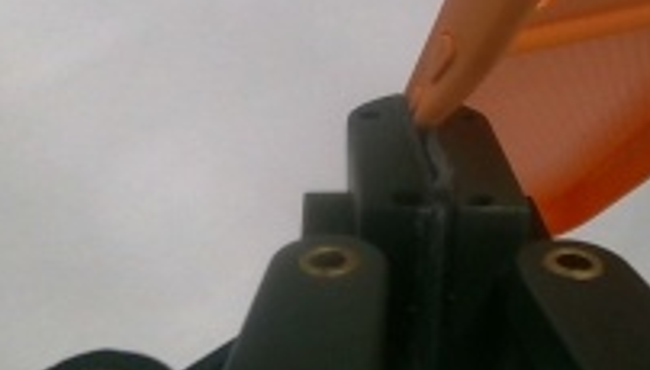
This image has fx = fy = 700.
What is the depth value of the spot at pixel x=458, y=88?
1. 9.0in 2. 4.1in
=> 2
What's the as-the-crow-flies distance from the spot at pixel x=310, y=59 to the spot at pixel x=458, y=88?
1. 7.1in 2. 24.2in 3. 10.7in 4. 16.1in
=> 1
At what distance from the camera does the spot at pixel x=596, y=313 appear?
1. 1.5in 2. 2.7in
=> 2
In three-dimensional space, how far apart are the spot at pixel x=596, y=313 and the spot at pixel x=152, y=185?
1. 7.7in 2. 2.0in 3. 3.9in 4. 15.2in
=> 1
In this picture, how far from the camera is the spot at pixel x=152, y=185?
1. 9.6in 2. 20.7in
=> 1
